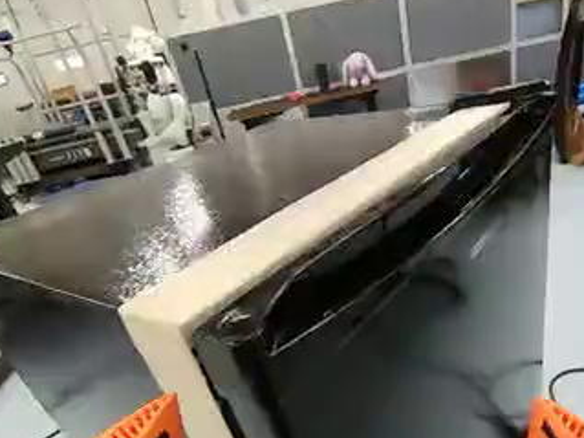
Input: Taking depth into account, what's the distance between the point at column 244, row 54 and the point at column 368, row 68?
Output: Somewhere around 3.3 ft.
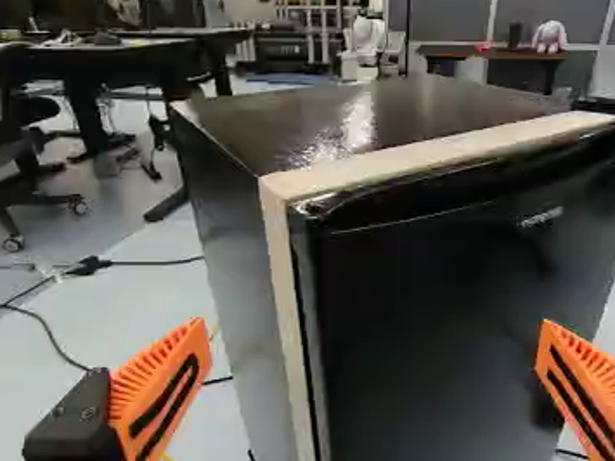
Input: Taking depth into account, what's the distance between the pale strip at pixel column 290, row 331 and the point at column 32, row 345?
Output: Somewhere around 4.4 ft.
